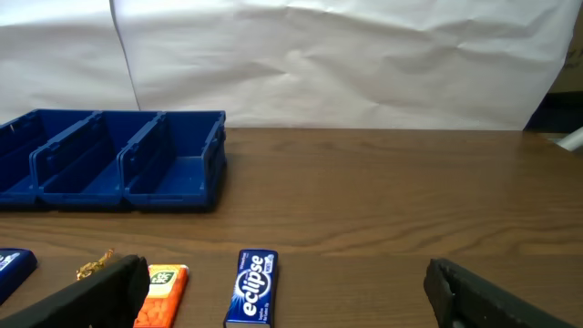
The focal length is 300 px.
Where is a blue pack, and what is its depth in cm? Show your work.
Position in the image: (250, 313)
Endpoints: (234, 287), (274, 290)
Size in pixels = sqrt((274 - 234)^2 + (290 - 287)^2) = 40 px
Physical size ≈ 3.4 cm
Distance from the camera = focal length * physical size / size in pixels = 300 * 3.4 / 40 = 25.5 cm
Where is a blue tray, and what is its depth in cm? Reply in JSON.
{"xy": [86, 158], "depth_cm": 41.6}
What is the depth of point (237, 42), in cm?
51.5
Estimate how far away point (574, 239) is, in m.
0.348
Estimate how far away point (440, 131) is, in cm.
61.1
